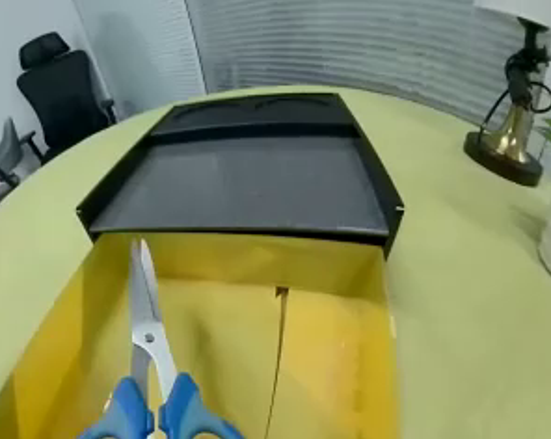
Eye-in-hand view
The point at (179,67) is less than 20 inches from camera, true? True or false? false
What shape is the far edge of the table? Curved, like a rounded arc
Could you check if the point at (101,105) is closer to the camera than 30 inches? True or false? false
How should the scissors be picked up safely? Grip them by the handles and keep clear of the blades.
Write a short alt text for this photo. Scissors with blue handles over an open yellow box, with a black tray behind it on a pale green-yellow table.
